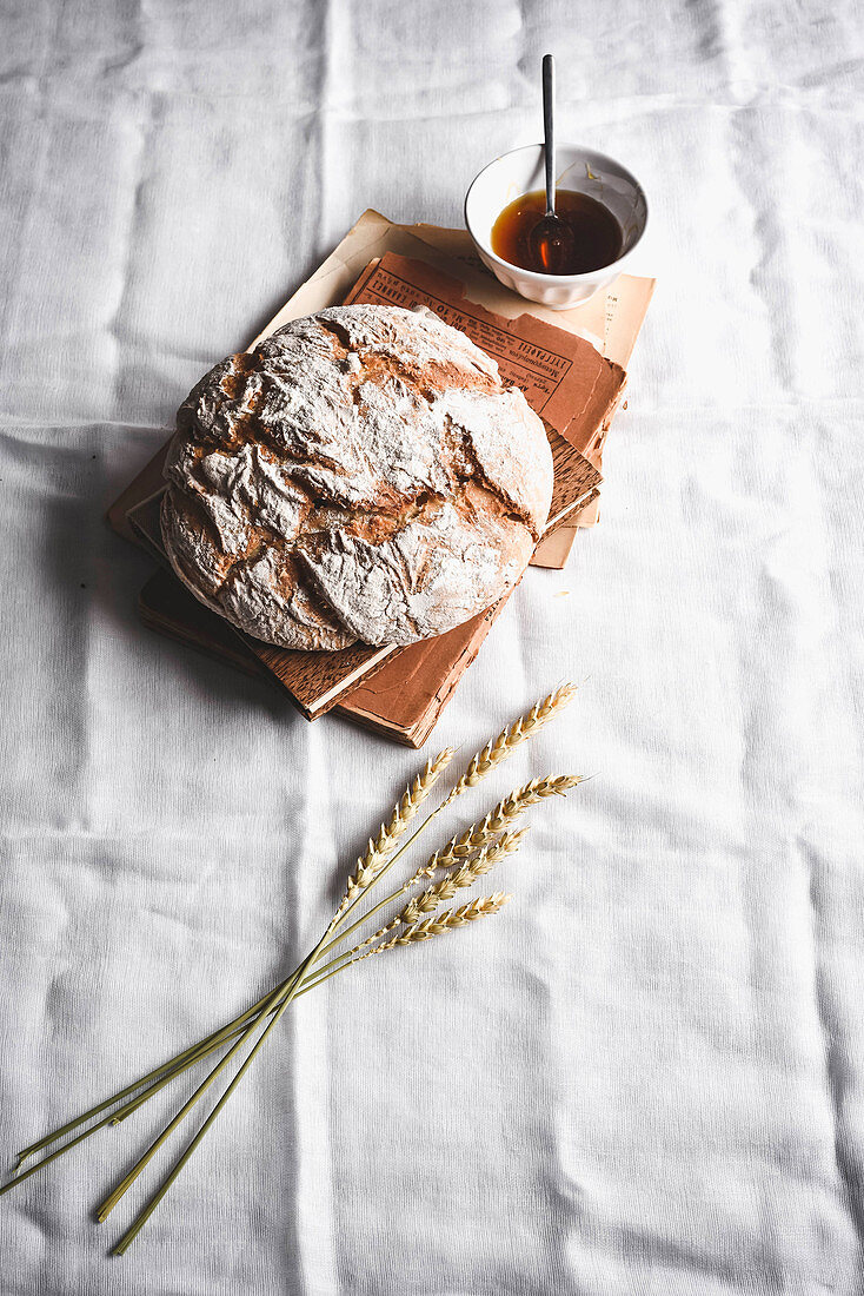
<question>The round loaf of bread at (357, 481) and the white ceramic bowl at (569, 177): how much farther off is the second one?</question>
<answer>Approx. 15.8 cm.</answer>
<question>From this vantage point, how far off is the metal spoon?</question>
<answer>Approx. 83.8 cm.</answer>
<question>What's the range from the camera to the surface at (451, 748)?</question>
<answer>Approx. 77.9 cm.</answer>
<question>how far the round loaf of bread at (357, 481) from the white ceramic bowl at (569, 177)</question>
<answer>Approx. 29.0 cm.</answer>
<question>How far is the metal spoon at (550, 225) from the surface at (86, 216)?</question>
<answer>Approx. 31.9 cm.</answer>
